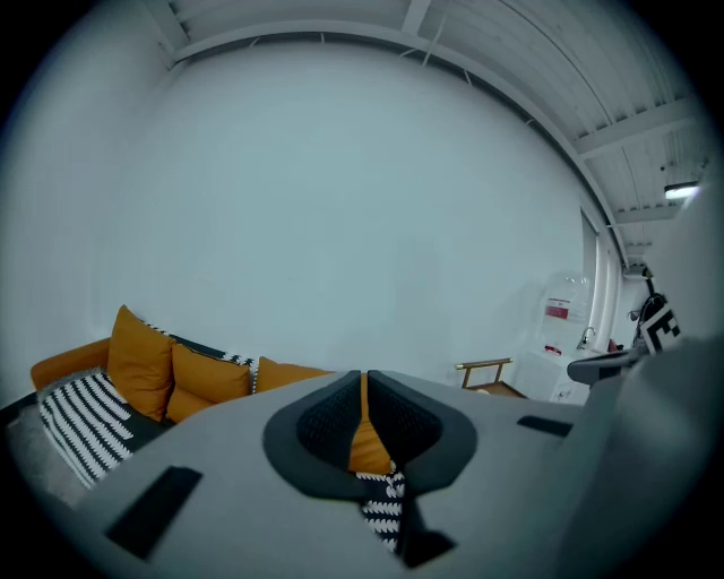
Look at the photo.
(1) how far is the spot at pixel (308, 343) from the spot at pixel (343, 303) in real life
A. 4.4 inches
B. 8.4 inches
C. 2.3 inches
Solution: B
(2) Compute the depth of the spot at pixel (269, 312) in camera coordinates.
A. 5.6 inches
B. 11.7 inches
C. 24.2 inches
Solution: C
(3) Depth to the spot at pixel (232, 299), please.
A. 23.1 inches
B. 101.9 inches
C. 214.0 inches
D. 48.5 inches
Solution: A
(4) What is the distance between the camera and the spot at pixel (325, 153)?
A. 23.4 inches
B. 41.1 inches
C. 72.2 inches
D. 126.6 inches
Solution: A
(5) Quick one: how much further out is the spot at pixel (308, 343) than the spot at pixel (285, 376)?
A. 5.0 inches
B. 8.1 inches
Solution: A
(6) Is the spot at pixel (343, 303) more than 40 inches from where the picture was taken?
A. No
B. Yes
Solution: A
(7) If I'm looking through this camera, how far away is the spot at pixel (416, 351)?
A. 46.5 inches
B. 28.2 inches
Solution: B
